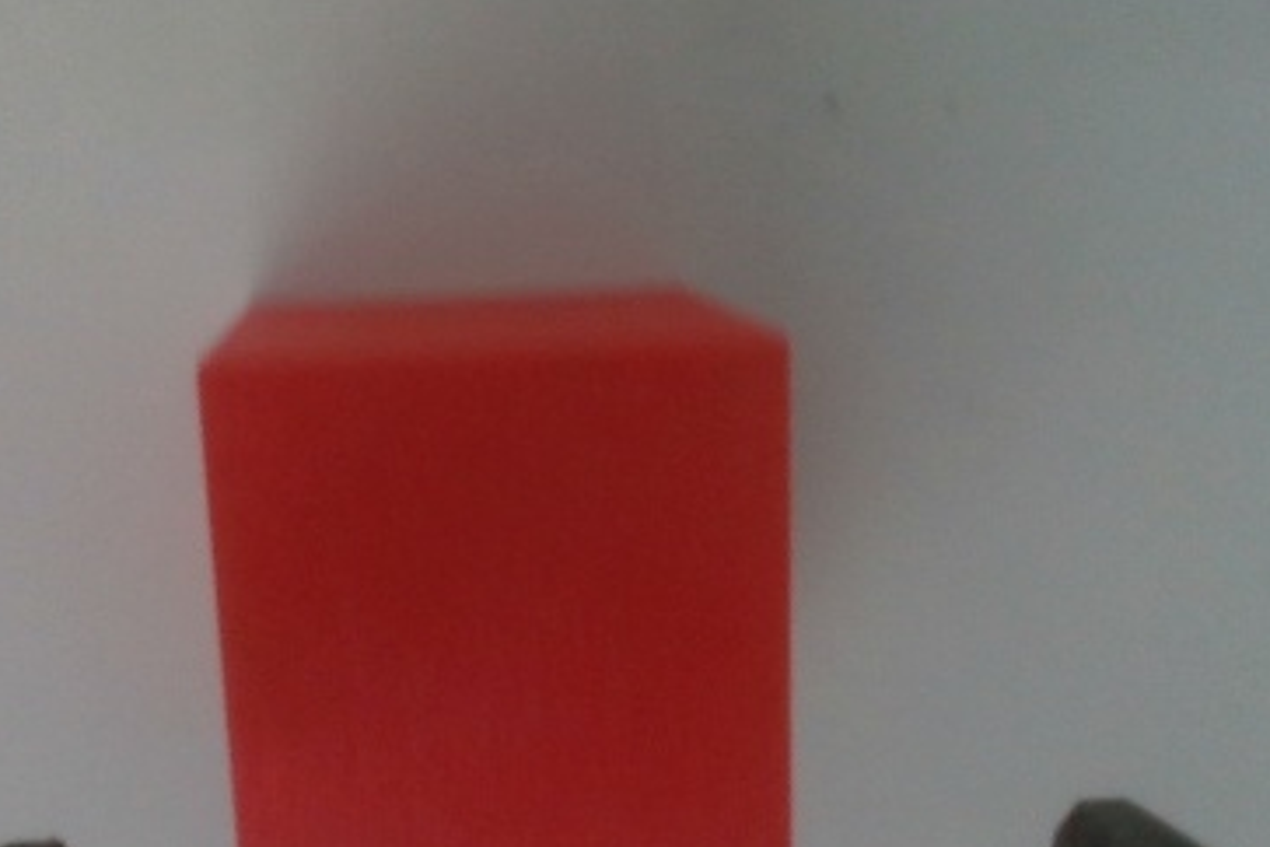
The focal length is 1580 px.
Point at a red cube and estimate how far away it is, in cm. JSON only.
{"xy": [498, 607], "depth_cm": 13.4}
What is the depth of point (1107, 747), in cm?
19.5
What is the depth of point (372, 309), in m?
0.175
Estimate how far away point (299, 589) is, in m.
0.133
